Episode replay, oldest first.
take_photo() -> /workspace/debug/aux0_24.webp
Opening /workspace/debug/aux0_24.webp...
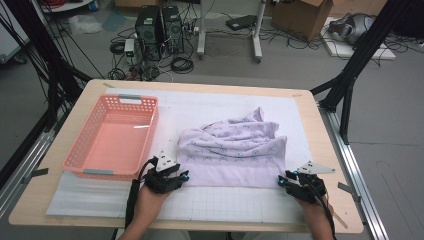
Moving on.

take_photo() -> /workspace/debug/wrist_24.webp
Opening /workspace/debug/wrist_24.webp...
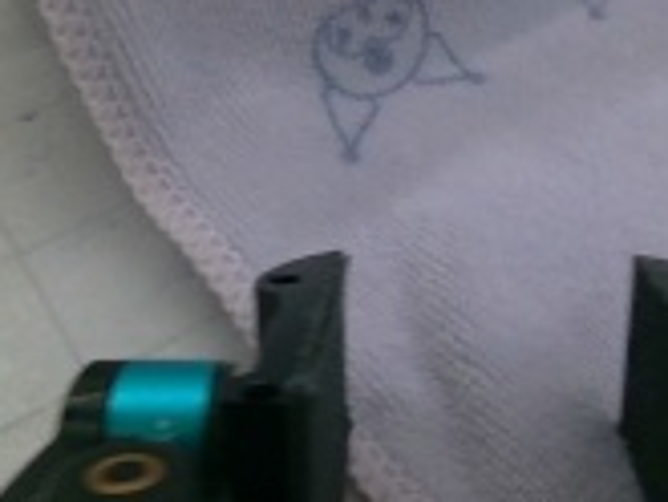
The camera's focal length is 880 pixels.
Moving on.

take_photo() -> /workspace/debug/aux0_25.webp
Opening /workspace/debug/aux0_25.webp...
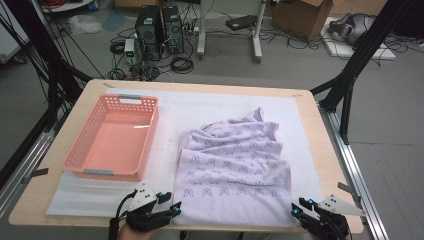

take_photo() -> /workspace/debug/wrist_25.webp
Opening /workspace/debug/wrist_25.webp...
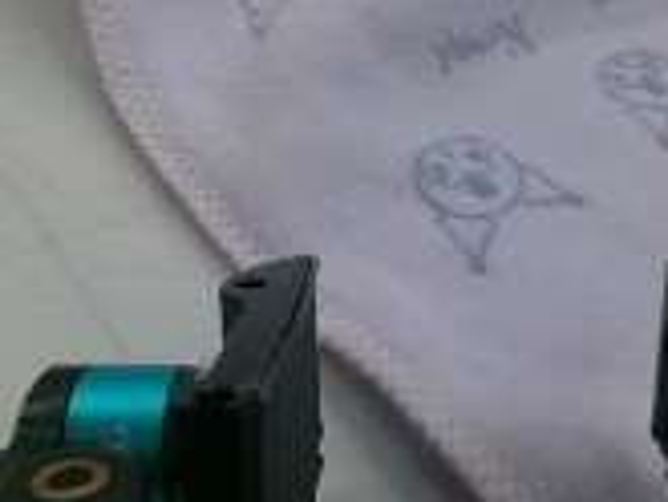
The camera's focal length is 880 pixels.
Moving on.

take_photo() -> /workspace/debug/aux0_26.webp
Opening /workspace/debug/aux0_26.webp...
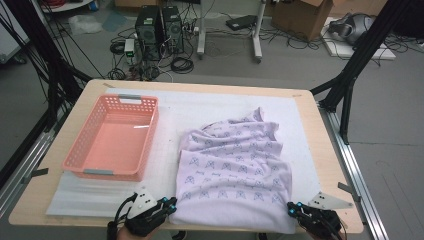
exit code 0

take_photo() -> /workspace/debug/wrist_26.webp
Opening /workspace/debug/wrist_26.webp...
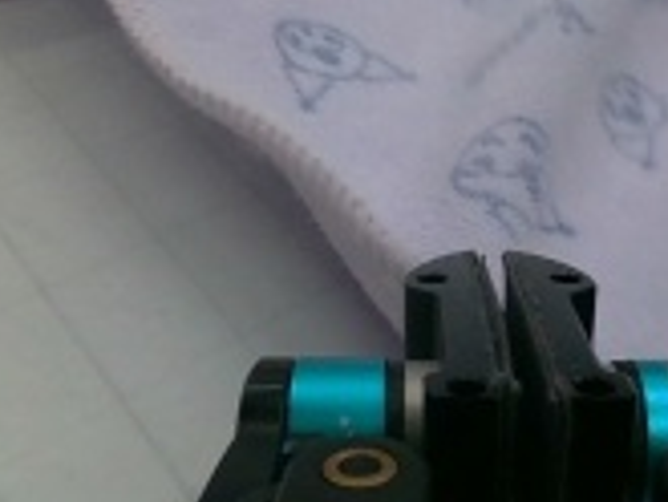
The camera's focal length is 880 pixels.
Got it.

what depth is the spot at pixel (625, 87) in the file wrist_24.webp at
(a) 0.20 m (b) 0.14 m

b

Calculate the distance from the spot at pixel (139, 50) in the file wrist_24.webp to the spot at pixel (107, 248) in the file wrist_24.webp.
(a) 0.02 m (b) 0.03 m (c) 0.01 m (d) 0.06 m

b

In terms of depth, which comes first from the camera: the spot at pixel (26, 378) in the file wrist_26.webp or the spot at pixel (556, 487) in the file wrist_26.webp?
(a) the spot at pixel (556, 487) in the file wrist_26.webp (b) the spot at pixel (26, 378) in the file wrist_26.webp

a

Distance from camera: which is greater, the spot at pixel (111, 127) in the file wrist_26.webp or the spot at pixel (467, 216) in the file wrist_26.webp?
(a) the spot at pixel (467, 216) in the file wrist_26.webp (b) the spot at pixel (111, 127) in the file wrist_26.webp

b

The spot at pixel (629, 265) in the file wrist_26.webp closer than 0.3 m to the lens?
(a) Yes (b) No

a

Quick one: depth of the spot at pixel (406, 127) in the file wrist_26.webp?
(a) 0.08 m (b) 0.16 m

b

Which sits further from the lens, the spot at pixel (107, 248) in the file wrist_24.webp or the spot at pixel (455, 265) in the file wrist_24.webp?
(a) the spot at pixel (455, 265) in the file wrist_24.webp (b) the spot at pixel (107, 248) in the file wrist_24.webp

b

